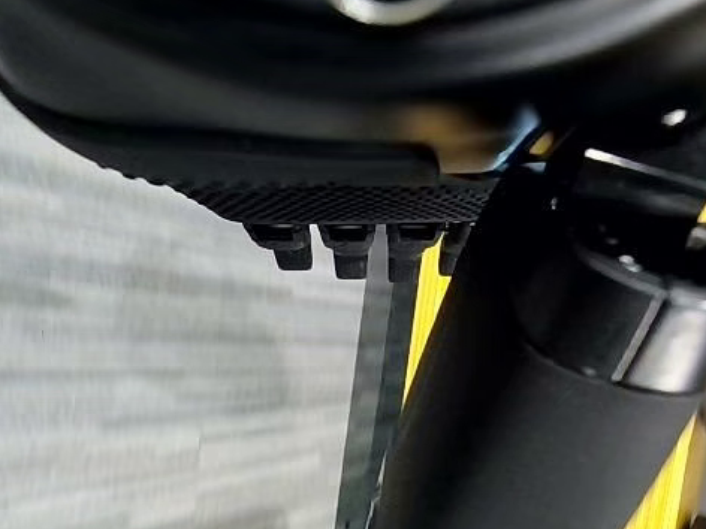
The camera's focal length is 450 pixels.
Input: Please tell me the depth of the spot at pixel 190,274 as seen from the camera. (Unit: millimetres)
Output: Roughly 689mm
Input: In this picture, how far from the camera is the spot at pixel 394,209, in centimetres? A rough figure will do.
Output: Roughly 9cm
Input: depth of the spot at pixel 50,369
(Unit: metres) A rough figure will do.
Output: Roughly 0.57m
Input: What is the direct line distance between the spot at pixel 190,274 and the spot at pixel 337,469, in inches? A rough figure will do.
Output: Roughly 21in
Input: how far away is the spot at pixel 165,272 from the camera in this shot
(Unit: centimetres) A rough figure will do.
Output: Roughly 66cm
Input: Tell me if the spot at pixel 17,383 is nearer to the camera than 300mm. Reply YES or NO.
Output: NO
